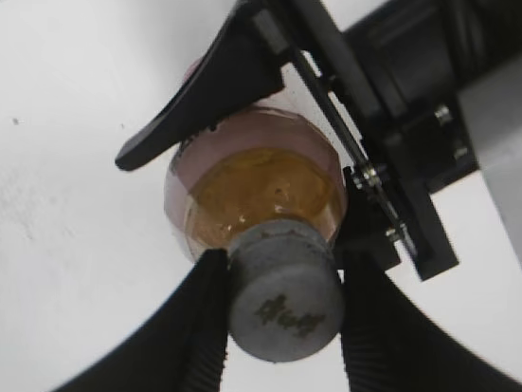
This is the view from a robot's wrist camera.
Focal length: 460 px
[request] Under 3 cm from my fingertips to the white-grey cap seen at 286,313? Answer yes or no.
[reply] yes
